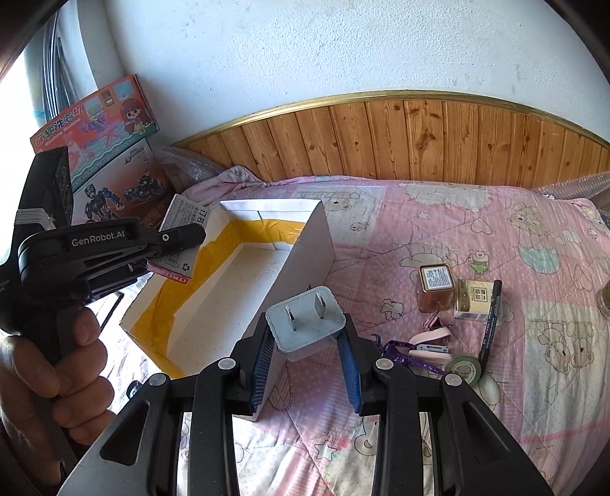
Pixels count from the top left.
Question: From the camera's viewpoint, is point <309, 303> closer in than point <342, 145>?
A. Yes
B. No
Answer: A

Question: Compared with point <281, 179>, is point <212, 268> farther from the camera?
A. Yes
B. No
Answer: B

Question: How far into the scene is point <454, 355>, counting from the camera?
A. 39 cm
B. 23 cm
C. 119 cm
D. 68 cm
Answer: B

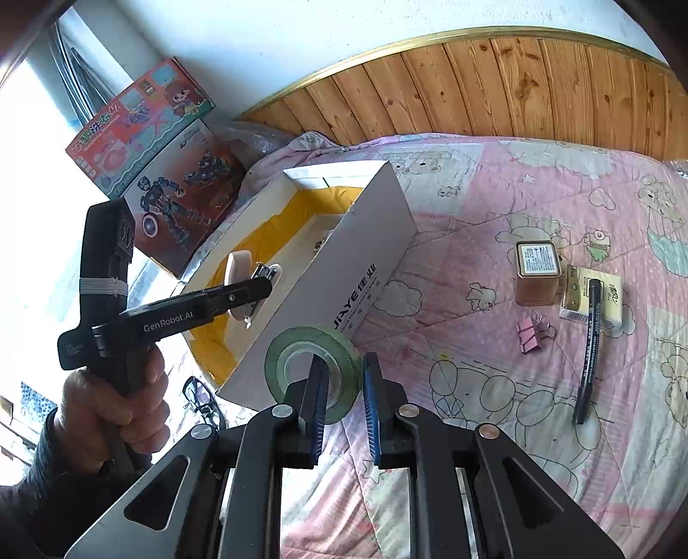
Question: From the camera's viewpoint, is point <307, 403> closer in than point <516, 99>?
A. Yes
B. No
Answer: A

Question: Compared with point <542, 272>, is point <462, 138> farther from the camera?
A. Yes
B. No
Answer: A

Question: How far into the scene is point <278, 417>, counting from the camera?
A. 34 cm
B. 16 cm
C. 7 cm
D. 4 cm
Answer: C

